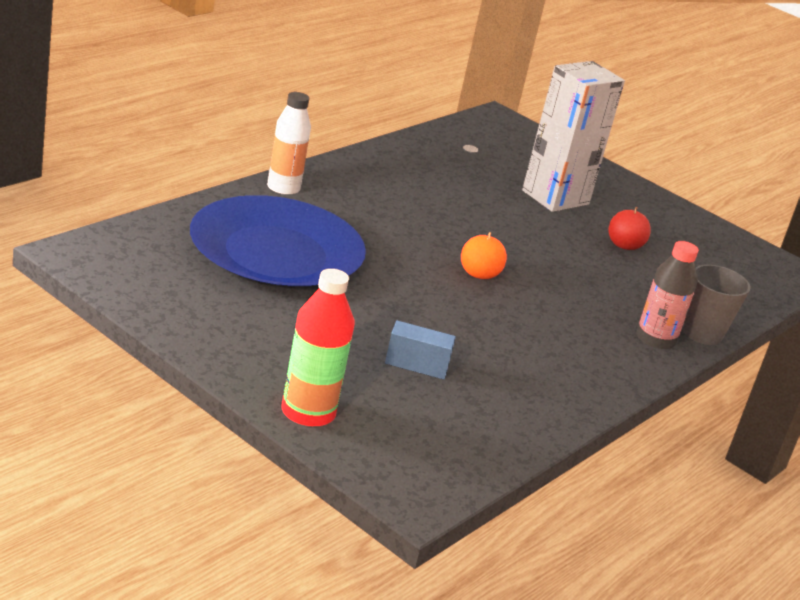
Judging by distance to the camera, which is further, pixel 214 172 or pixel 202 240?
pixel 214 172

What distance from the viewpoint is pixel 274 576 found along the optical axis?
262.7cm

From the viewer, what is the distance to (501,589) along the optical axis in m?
2.71

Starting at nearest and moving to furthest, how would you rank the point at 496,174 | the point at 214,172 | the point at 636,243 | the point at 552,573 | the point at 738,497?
the point at 636,243, the point at 496,174, the point at 552,573, the point at 738,497, the point at 214,172

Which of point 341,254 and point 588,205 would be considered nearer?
point 341,254

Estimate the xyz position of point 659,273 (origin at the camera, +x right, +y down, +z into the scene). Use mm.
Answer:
(330, -34, 1822)

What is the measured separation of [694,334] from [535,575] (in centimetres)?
101.4

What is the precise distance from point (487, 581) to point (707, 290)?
106.5 centimetres

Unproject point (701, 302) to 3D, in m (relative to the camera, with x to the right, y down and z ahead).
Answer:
(0.391, 0.003, 1.856)

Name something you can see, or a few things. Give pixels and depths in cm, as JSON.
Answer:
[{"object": "block", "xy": [420, 349], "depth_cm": 168.6}, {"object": "bottle", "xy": [669, 298], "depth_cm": 181.8}]

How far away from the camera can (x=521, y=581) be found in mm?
2743

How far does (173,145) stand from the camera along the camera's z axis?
13.206 ft

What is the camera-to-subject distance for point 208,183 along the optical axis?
3.87 m

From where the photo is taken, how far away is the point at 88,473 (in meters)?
2.77

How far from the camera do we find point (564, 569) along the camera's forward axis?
2.80 meters

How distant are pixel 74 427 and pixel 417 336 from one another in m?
1.39

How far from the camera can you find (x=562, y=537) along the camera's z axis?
2.88 metres

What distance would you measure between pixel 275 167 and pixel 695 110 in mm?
3268
